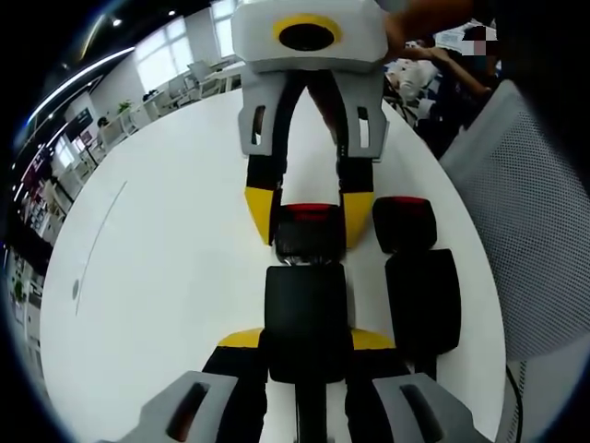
### Point (439, 168) — depth? A rough figure will do.
Around 213 mm

### Please compute the straight-line distance between point (316, 238) and point (182, 114). A rough figure will do.
Around 615 mm

### Report the depth value at point (199, 274). A rough figure will do.
Around 158 mm

### Checking: how far is point (192, 280) from my camera right now? A rough figure will do.
Around 155 mm

### Tell me: point (368, 297) or point (182, 114), which is nearer the camera?
Point (368, 297)

